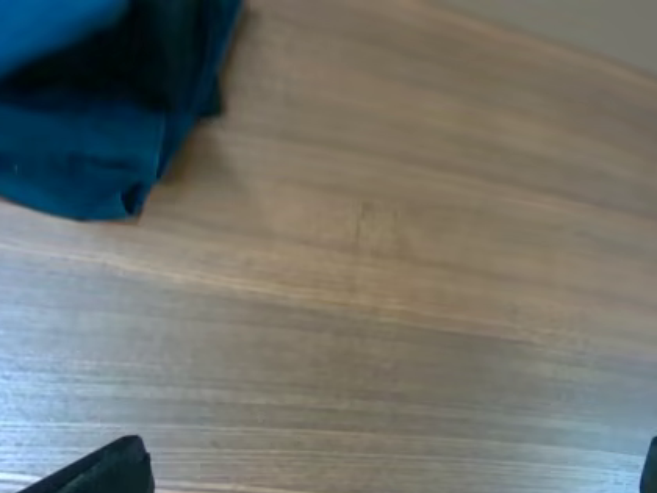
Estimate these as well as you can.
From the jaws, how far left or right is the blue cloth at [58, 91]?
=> 21.0 centimetres to the left
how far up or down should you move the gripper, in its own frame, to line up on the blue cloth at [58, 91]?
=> 4.2 centimetres up
